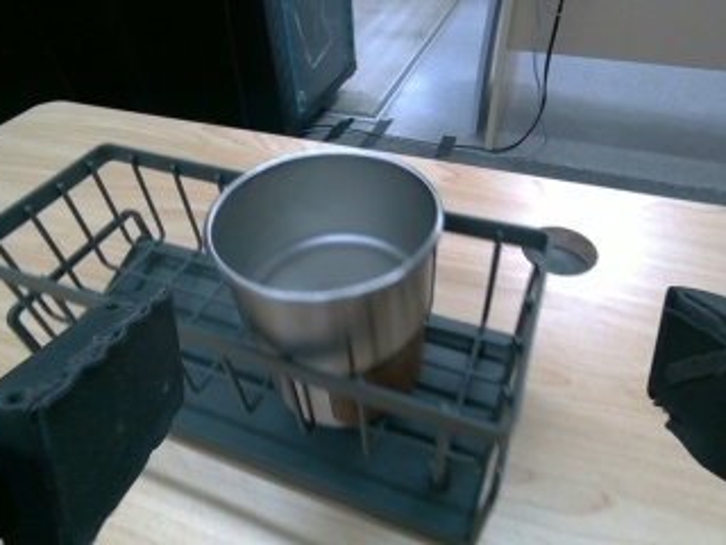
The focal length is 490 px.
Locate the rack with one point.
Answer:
[237,375]

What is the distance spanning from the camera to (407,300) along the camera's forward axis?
15.2 centimetres

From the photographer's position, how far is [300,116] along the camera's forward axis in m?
1.67

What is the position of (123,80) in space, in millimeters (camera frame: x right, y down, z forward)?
(-647, -519, 1341)

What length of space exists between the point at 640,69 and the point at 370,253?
238.2 centimetres

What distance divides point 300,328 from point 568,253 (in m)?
0.26

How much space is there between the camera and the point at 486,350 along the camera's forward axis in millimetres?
231

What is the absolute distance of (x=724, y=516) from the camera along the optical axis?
21.0cm

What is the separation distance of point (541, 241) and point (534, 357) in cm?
10.6

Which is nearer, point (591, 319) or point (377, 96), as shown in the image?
point (591, 319)

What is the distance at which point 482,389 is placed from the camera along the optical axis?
221 millimetres

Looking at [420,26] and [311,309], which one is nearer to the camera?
[311,309]

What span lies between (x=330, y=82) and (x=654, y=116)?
1214 millimetres

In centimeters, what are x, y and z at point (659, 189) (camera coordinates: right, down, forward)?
(90.4, -25.3, 147.8)

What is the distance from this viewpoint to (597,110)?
6.058ft

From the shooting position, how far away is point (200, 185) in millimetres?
418

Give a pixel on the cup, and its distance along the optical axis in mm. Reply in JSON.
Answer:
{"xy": [332, 266], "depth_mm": 207}

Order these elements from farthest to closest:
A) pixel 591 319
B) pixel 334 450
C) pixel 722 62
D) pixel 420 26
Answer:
pixel 420 26
pixel 722 62
pixel 591 319
pixel 334 450

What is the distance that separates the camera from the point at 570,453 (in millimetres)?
233
